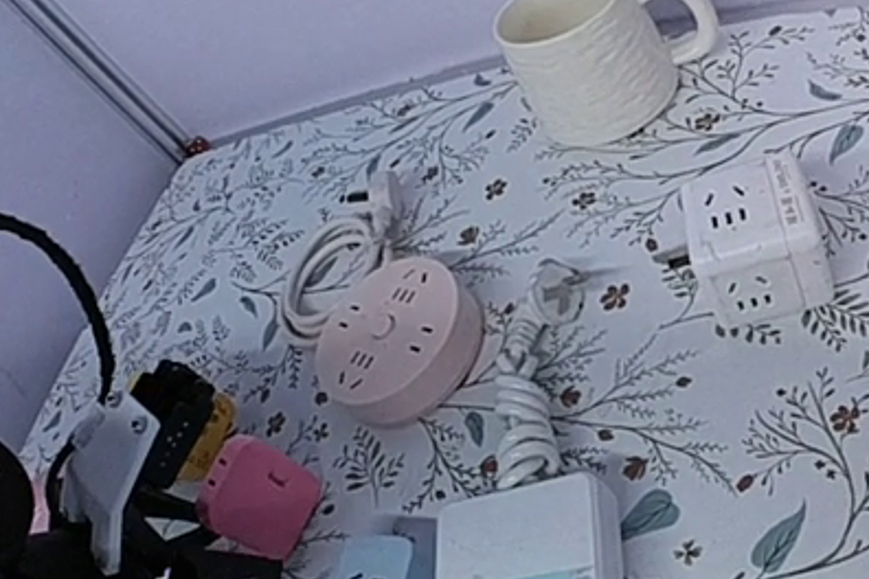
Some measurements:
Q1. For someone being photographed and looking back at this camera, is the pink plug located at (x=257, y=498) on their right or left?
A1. right

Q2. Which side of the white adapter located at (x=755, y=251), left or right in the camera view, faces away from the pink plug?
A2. right

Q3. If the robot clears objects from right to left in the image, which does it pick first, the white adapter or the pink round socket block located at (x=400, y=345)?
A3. the white adapter

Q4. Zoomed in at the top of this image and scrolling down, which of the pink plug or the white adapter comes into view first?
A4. the white adapter

